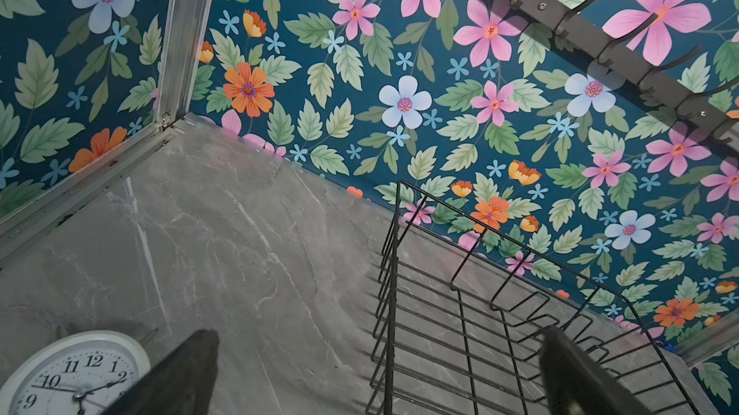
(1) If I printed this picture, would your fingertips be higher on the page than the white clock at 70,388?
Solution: Yes
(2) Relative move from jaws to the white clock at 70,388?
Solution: Left 21 cm, then down 14 cm, then forward 8 cm
